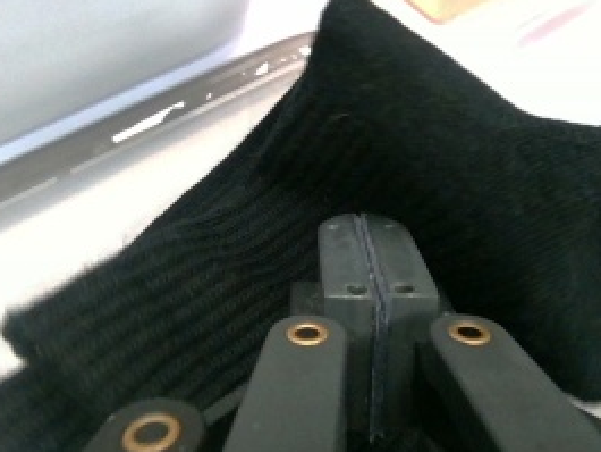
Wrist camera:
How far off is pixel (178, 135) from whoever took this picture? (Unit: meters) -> around 0.149 metres
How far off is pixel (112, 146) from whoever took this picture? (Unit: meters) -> around 0.143 metres
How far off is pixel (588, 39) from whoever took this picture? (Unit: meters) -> around 0.201 metres
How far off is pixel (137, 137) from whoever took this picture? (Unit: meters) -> around 0.146 metres
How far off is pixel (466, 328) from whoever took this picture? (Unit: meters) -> around 0.067 metres
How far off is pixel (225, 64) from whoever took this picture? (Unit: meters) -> around 0.162 metres
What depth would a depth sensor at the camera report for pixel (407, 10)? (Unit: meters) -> around 0.194 metres
